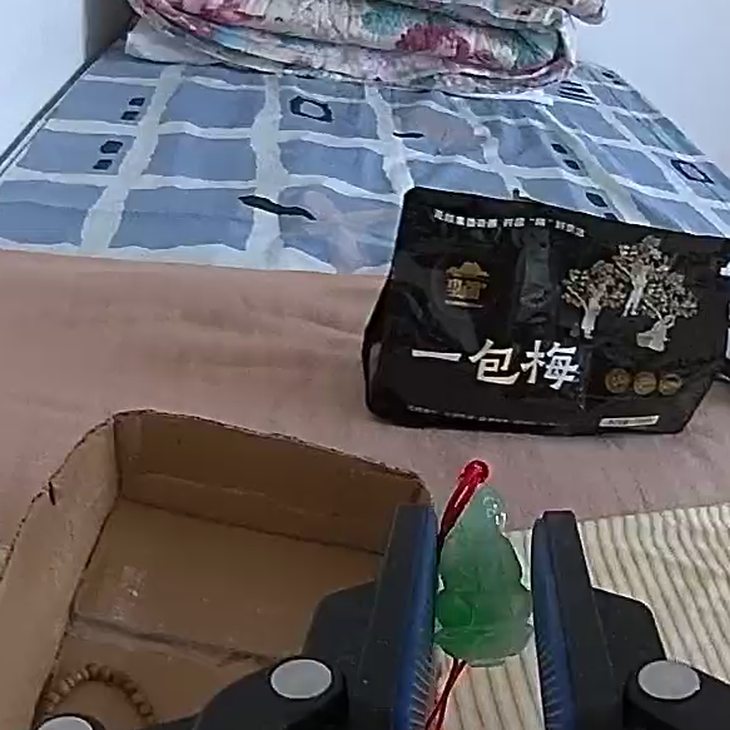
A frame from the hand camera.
**Question:** For someone facing the lens head-on, which arm, right or left, would have to reach across their body to touch the black snack bag at pixel column 534, row 317?
**Answer:** Right

**Question:** In a horizontally flipped print of this photo, which half, left or right, should you tell a friend to check for the part of the cardboard box at pixel column 178, row 554?
**Answer:** Right

